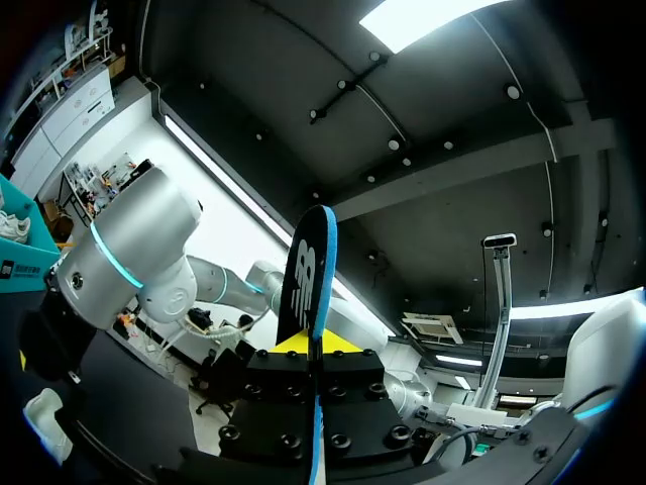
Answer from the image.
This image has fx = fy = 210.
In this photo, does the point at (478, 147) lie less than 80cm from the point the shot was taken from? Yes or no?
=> no
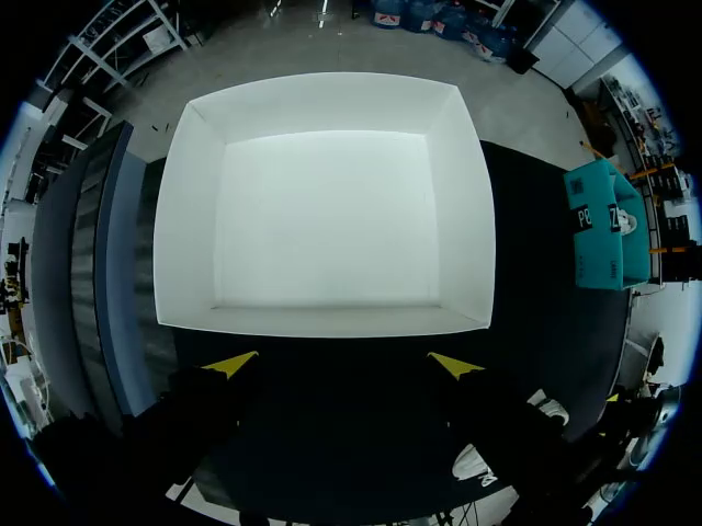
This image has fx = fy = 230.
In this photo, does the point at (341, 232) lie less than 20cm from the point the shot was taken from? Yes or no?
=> no
